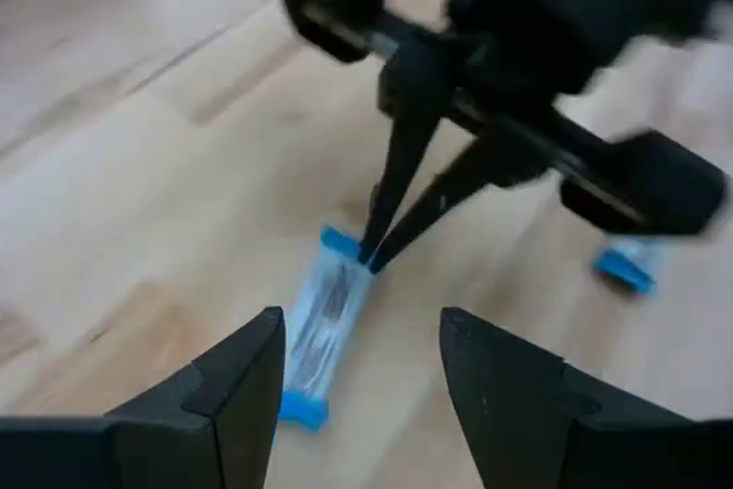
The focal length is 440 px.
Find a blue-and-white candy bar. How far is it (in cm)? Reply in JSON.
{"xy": [323, 315], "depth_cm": 20.5}
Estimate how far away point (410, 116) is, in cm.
17.4
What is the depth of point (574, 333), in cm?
23.0
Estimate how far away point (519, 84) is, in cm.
16.2
